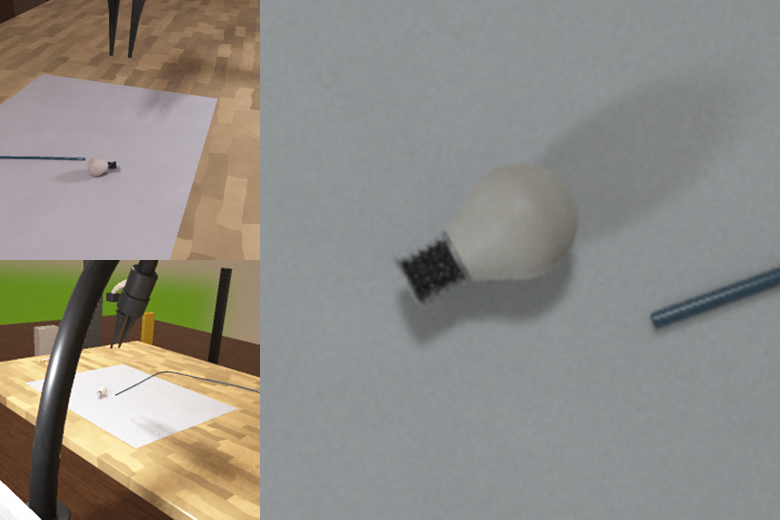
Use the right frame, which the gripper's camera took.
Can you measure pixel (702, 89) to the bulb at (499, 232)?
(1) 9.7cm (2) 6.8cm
(2)
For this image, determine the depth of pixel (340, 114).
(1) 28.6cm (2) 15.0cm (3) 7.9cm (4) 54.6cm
(1)
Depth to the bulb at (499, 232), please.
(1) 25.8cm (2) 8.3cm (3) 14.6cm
(1)
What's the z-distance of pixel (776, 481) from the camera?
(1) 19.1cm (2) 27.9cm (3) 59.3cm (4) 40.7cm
(2)
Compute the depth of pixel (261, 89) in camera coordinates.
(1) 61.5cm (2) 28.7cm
(2)
